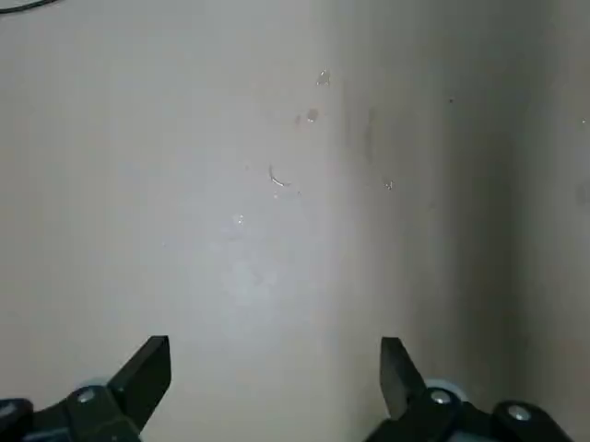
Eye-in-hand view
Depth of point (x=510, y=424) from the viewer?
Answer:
roughly 3.4 inches
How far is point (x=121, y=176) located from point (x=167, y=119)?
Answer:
roughly 4.5 inches
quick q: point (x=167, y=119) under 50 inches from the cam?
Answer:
yes
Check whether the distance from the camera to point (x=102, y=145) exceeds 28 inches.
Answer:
no
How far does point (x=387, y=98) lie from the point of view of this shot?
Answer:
roughly 19.5 inches
